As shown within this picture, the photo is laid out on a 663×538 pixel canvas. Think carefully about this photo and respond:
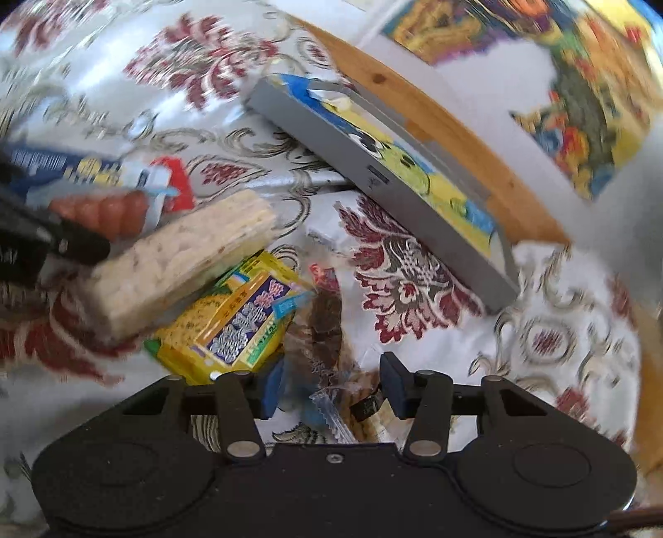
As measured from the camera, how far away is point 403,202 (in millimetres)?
273

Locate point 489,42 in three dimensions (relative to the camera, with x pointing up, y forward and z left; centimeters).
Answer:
(45.4, 39.0, -28.9)

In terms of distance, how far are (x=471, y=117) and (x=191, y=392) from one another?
59.5cm

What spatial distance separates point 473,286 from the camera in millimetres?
282

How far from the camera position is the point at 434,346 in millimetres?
232

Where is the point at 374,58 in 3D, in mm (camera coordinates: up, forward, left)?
(395, 431, -67)

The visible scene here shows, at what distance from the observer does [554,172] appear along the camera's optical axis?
45.1 centimetres

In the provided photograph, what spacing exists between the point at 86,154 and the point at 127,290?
11.2 cm

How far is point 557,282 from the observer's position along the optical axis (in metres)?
0.329

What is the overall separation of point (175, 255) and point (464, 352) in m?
0.222

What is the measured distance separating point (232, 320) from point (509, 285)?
9.88 inches

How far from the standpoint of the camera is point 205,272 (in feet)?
0.504

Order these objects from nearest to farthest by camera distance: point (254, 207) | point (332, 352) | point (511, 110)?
point (332, 352) < point (254, 207) < point (511, 110)

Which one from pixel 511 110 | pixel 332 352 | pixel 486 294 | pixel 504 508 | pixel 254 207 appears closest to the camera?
pixel 504 508

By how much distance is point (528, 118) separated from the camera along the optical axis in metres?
0.431

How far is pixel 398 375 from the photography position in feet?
0.343

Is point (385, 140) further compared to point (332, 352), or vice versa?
point (385, 140)

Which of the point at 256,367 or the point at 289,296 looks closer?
the point at 256,367

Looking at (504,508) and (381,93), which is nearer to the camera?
(504,508)

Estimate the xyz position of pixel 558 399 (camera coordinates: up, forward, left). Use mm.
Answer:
(-96, 197, -187)

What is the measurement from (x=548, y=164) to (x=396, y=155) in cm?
31.0

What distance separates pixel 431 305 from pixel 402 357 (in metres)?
0.053

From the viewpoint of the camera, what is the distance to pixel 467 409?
83mm
